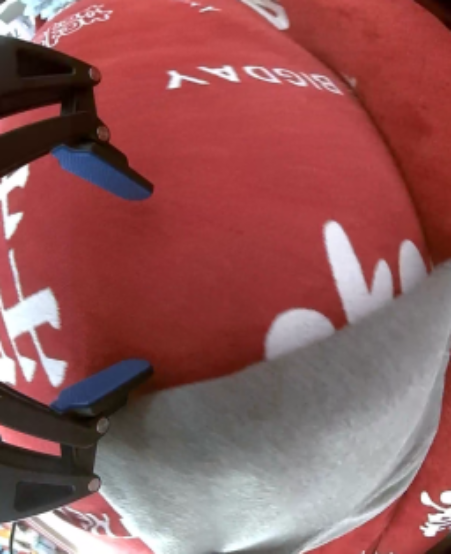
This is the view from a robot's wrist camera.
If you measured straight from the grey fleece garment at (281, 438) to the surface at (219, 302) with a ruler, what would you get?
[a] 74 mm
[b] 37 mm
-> [a] 74 mm
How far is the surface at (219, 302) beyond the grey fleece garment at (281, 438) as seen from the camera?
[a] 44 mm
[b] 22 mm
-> [a] 44 mm
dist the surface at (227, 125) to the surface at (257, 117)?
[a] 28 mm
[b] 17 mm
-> [a] 28 mm
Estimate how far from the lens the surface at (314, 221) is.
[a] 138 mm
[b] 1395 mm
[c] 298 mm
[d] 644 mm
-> [a] 138 mm
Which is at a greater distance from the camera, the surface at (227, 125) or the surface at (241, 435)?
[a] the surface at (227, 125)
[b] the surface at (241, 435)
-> [a] the surface at (227, 125)
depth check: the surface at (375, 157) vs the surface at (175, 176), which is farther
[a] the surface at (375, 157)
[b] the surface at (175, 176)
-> [a] the surface at (375, 157)
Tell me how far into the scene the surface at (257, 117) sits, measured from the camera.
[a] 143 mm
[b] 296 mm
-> [a] 143 mm
